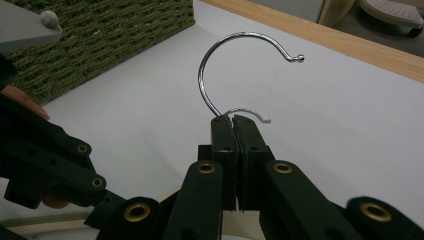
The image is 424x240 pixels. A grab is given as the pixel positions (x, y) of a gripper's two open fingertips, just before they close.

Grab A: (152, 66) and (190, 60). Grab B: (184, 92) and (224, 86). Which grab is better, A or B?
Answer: B

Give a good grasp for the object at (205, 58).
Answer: [[240, 45], [257, 74]]

